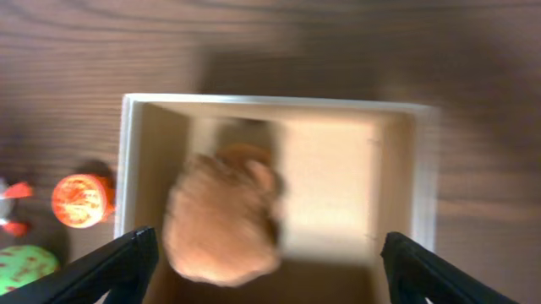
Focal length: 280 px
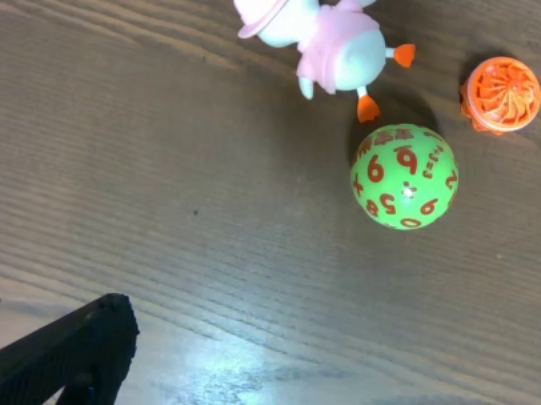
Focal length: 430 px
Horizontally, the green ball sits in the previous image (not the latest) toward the left.
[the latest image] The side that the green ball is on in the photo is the right.
